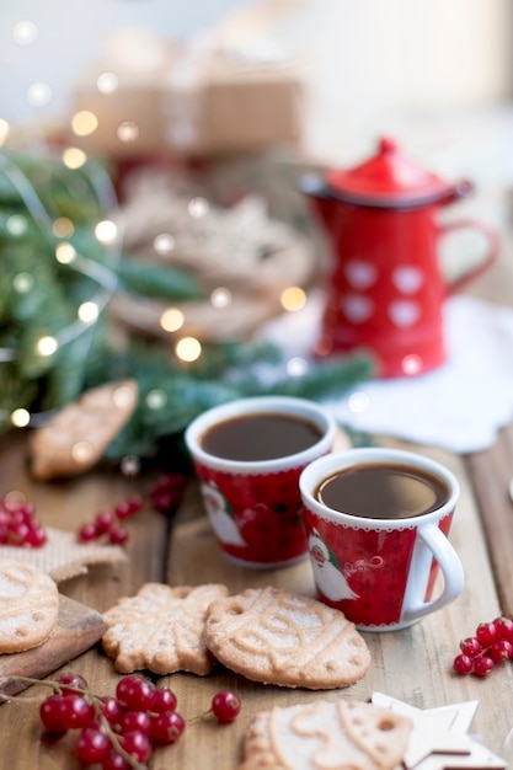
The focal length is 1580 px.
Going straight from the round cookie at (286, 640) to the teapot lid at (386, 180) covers 35.7 cm.
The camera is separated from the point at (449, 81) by 149.8 cm.
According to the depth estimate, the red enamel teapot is 101.5 cm from the camera.
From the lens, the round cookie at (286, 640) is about 76.3 cm away.
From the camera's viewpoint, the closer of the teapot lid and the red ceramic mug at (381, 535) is the red ceramic mug.
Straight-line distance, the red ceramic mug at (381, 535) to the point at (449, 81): 83.4 cm.
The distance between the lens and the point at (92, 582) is 84.0 cm.
